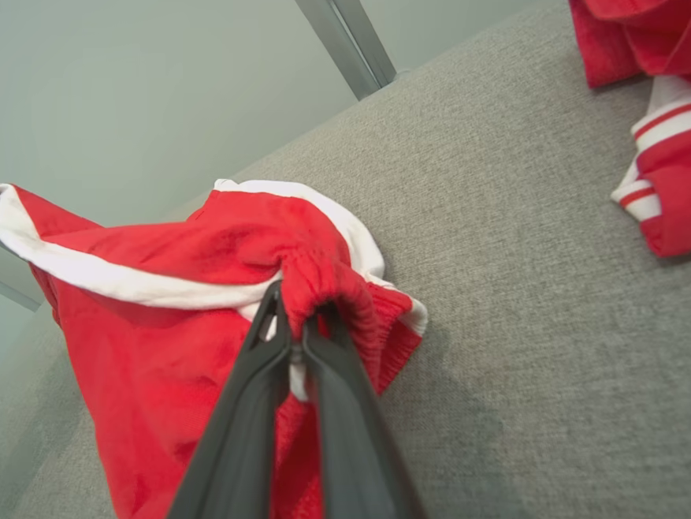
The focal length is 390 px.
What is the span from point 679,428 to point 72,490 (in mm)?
288

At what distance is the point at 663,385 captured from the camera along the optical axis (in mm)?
111

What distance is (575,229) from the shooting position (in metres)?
0.148

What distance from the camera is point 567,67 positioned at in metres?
0.205

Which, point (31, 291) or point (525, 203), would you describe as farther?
point (31, 291)

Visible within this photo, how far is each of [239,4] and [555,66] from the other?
1.501 feet

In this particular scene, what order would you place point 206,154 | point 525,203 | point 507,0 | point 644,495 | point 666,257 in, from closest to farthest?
point 644,495 < point 666,257 < point 525,203 < point 507,0 < point 206,154

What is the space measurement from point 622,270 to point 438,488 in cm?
8.8

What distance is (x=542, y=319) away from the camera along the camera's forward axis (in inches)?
5.32

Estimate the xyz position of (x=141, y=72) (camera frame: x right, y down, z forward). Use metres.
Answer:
(-0.318, -0.295, 0.561)

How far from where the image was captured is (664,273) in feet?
0.416

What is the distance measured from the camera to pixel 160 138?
0.642 m

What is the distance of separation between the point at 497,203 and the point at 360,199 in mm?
77

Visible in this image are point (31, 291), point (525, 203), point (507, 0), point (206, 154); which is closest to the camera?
point (525, 203)

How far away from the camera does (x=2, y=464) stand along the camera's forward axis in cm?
28.6

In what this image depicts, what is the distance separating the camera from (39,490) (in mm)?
231

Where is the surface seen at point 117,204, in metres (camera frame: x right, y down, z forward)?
(-0.477, -0.116, 0.746)

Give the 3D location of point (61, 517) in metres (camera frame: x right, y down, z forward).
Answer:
(-0.167, 0.155, 0.202)

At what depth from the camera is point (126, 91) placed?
0.580m

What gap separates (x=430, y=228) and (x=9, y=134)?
2.712 feet

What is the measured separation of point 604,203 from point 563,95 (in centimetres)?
7.2

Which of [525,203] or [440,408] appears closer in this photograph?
[440,408]

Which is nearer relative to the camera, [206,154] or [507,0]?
[507,0]
